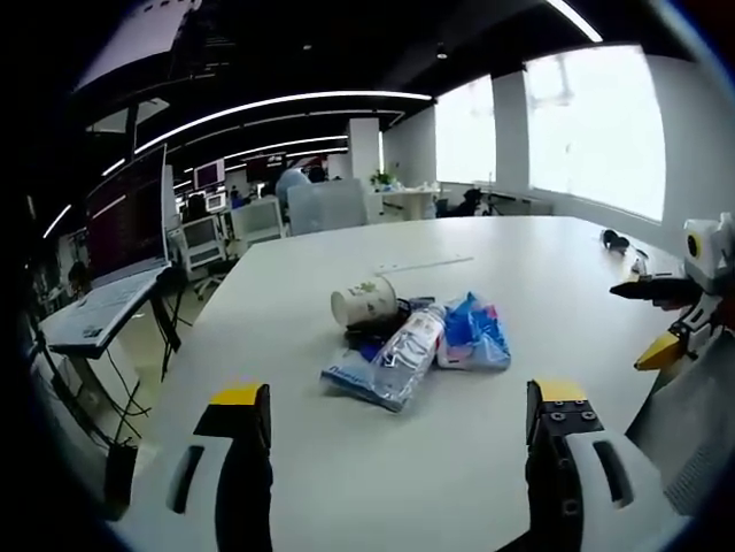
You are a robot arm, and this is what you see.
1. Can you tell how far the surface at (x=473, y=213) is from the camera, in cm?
The surface at (x=473, y=213) sits about 262.7 centimeters away.
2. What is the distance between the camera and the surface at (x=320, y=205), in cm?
About 127.5 centimeters.
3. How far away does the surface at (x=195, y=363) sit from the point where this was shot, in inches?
Estimated at 11.5 inches.
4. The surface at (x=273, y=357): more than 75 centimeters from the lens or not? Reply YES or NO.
NO
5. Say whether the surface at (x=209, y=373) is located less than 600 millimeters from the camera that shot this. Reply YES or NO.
YES
